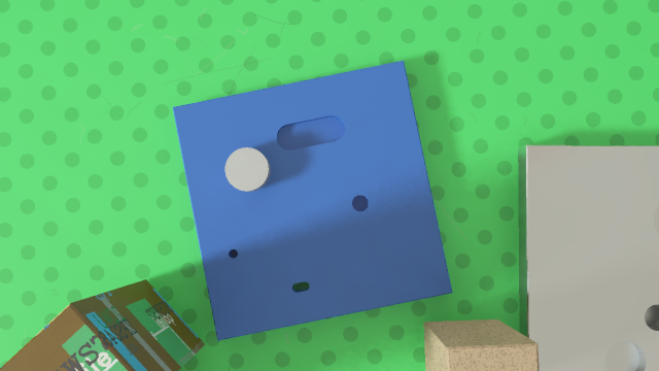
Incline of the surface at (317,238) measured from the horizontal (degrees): 0
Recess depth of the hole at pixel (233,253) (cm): 0.8
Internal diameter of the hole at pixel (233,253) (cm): 0.4
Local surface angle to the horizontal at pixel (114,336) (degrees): 90
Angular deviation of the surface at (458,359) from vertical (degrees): 90
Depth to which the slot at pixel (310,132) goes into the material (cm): 0.4
